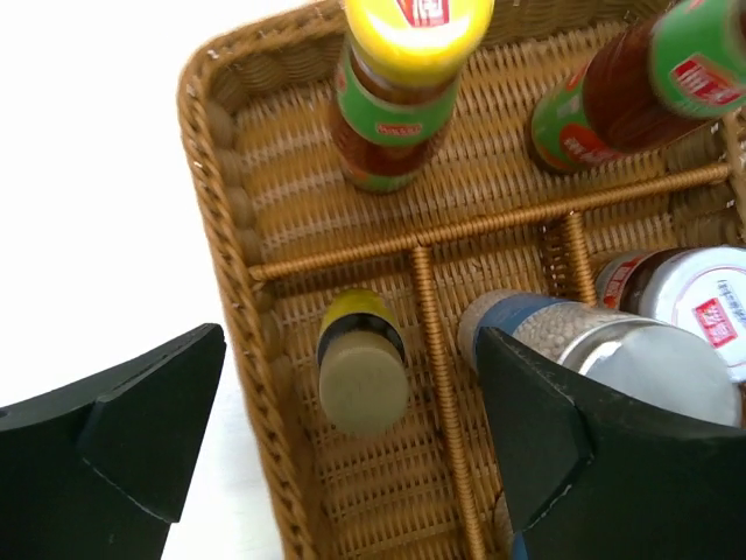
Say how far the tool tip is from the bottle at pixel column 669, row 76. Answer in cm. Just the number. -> 14.1
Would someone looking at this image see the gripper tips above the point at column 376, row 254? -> no
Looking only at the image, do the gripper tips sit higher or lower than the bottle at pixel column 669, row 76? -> lower
